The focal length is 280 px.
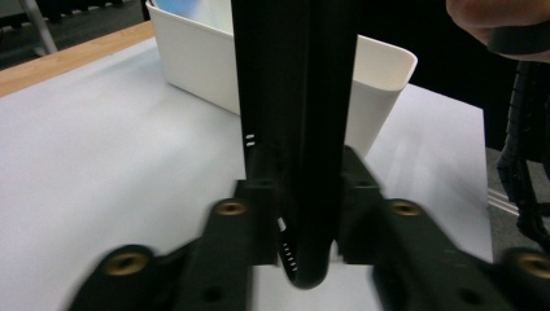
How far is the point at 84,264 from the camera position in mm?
190

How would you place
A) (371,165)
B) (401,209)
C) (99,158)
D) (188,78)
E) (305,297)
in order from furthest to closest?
1. (188,78)
2. (371,165)
3. (99,158)
4. (305,297)
5. (401,209)

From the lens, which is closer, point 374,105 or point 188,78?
point 374,105

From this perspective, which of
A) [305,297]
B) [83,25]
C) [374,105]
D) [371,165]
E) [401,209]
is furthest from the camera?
[83,25]

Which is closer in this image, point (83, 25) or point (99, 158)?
point (99, 158)

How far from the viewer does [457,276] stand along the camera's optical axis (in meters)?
0.052

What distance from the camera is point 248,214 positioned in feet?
0.233

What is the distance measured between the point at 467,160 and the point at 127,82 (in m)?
0.418

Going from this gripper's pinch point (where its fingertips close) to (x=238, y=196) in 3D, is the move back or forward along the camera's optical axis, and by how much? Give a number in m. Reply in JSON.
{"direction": "back", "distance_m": 0.030}

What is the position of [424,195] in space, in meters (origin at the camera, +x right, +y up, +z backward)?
(0.146, -0.038, -0.273)

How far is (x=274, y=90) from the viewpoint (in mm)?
96

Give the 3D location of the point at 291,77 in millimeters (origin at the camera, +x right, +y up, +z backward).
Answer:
(4, 21, -75)

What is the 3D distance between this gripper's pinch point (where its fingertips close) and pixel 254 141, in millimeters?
50

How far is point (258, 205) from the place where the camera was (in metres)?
0.081

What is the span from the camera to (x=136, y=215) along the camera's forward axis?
0.221 meters

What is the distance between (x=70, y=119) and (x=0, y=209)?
0.111 m

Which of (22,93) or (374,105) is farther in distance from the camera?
(22,93)

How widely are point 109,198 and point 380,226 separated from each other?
0.227 meters

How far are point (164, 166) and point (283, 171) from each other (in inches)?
7.76

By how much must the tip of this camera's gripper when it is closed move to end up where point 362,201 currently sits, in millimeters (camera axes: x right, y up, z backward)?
(15, -5, 36)

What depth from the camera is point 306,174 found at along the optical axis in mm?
76

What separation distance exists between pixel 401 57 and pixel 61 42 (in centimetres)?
207.0

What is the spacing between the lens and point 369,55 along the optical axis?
0.301 m

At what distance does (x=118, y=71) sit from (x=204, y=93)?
133 millimetres

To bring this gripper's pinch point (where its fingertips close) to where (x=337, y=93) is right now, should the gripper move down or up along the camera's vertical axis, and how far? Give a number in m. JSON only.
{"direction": "up", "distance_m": 0.022}

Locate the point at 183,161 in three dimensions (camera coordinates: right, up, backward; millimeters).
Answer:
(-87, -5, -268)

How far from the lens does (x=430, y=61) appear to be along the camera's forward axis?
567 millimetres
